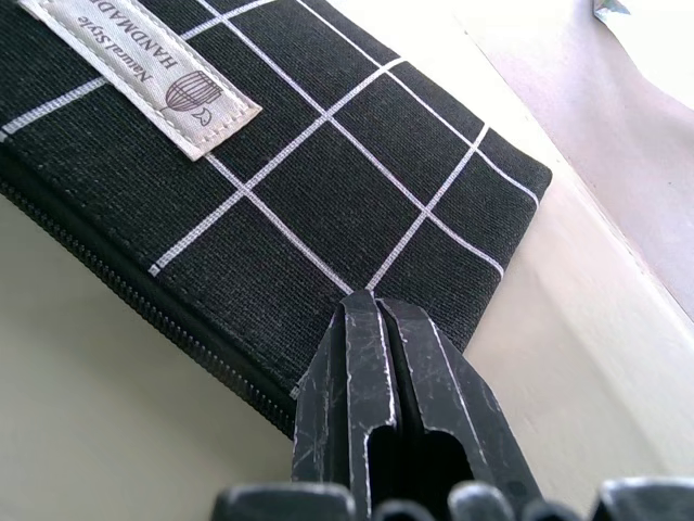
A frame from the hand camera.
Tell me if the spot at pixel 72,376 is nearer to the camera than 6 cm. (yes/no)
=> No.
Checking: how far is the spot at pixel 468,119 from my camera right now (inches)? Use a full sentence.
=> The spot at pixel 468,119 appears at a camera distance of 5.7 in.
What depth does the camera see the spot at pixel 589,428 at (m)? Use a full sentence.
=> In this image, the depth of the spot at pixel 589,428 is roughly 0.117 m.
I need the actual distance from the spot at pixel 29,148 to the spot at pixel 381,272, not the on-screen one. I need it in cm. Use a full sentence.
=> The distance separating the spot at pixel 29,148 and the spot at pixel 381,272 is roughly 8.0 cm.
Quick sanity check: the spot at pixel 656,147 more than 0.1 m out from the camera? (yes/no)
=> Yes.
